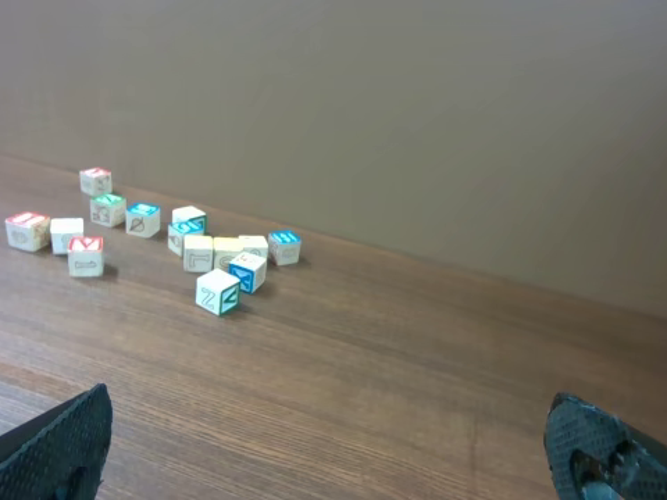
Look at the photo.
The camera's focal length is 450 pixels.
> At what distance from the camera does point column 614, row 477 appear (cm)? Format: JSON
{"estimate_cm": 7.4}
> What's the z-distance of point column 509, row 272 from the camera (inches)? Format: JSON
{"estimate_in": 24.7}
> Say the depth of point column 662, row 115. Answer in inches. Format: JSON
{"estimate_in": 20.3}
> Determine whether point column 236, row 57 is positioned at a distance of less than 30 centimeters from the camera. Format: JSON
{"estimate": false}
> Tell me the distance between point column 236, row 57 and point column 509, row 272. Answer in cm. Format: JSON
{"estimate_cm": 46.7}
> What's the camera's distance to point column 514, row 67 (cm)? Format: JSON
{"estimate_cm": 52.5}
